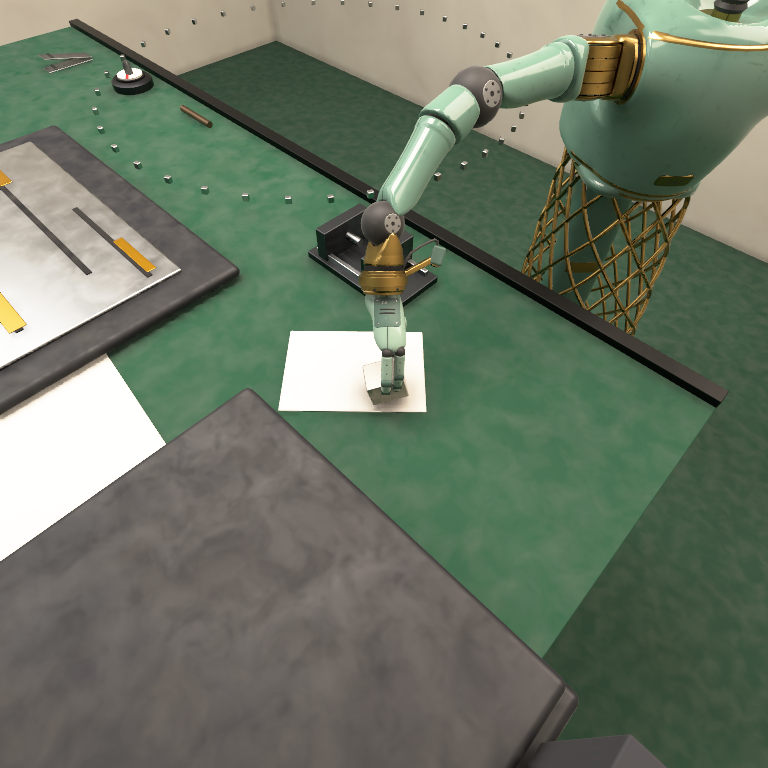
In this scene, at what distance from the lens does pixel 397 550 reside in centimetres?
48.4

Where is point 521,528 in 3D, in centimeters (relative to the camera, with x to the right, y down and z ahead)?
(17.6, 18.5, 64.6)

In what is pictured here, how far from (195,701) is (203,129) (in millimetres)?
1245

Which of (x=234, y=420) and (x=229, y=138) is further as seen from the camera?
(x=229, y=138)

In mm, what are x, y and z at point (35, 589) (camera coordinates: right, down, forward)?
(-317, 187, 459)

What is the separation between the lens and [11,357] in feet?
2.50

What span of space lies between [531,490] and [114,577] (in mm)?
496

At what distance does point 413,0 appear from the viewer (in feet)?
8.31

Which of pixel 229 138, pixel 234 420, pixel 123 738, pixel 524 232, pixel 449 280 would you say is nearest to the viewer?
pixel 123 738

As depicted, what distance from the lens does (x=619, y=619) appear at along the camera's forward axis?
127.0 cm

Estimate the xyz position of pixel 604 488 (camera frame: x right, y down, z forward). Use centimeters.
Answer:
(29.8, 14.1, 68.1)

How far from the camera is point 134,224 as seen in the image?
3.191 feet

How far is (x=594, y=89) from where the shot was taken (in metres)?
0.74

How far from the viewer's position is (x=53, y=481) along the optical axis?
2.215 ft

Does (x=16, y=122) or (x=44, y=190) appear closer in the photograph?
(x=44, y=190)

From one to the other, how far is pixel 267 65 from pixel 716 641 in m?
3.63

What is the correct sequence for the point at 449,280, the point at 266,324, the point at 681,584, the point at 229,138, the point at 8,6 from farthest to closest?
the point at 8,6 > the point at 681,584 > the point at 229,138 > the point at 449,280 > the point at 266,324

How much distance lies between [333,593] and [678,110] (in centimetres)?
81.6

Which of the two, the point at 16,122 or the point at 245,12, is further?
the point at 245,12

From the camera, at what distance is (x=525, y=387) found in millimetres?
780

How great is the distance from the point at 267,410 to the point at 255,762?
0.33m

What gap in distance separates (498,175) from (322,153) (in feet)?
2.93

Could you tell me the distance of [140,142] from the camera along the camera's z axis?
1.20 m
